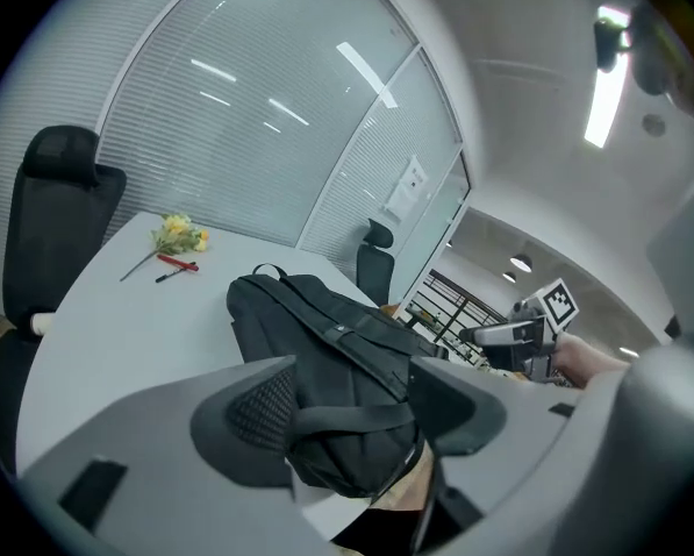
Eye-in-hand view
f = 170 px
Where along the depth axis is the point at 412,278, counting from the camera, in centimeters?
241.1
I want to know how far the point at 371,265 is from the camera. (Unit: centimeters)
115.4
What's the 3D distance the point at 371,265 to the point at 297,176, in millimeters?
698
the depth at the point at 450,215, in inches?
85.3
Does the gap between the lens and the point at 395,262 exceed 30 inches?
yes
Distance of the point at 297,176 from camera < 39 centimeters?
no
